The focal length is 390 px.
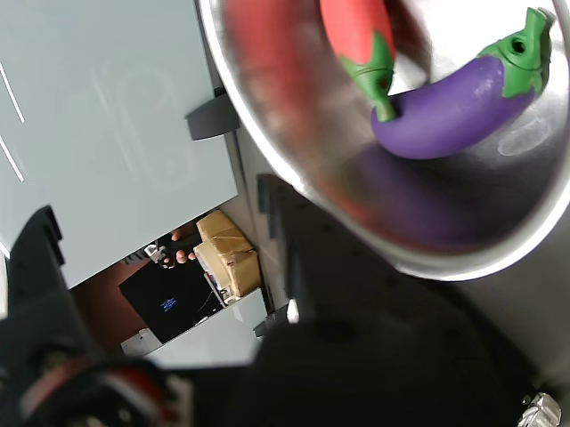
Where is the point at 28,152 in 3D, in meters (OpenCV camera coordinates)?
(-0.290, -0.075, 0.365)

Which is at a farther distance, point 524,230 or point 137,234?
point 137,234

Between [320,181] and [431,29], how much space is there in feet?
0.392

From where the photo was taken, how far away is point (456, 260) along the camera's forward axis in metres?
0.148

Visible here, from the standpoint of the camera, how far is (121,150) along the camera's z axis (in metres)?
0.443

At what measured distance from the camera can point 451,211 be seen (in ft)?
0.611

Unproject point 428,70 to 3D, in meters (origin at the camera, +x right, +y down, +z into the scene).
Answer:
(0.094, -0.089, 0.207)

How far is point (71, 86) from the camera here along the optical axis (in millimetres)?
357

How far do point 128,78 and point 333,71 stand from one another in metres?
0.265

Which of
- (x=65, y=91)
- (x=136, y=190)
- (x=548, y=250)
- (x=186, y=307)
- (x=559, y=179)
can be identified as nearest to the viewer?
(x=559, y=179)

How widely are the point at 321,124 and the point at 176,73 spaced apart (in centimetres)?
26.1

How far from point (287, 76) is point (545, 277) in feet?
0.746

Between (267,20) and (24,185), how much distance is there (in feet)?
1.166

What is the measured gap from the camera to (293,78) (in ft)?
0.785

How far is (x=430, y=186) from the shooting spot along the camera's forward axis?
8.46 inches

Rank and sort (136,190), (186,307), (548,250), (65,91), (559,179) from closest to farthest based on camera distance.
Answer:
(559,179) → (548,250) → (65,91) → (136,190) → (186,307)

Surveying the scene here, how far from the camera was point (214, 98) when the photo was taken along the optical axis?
0.478m

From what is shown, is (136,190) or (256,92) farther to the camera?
(136,190)

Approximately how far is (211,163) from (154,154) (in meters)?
0.093

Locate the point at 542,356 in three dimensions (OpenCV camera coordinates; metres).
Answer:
(0.222, 0.117, 0.232)

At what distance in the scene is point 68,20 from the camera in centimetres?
31.0

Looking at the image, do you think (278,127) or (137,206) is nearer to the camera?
(278,127)

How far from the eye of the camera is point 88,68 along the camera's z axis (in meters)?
0.358
